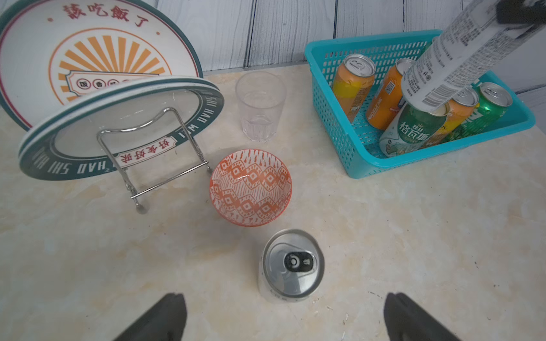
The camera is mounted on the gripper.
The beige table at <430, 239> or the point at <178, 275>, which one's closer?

the point at <178, 275>

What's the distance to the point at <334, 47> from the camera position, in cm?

around 40.1 centimeters

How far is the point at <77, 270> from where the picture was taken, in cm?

around 28.4 centimeters

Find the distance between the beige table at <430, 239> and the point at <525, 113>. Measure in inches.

around 10.3 inches

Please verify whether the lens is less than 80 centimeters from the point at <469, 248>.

yes

